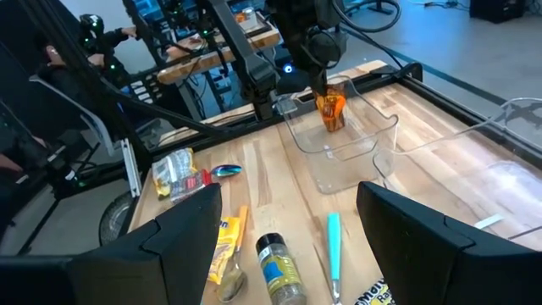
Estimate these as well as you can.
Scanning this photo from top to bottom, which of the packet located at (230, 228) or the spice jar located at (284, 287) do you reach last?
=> the spice jar
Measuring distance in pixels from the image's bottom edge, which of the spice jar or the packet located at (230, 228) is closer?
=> the spice jar
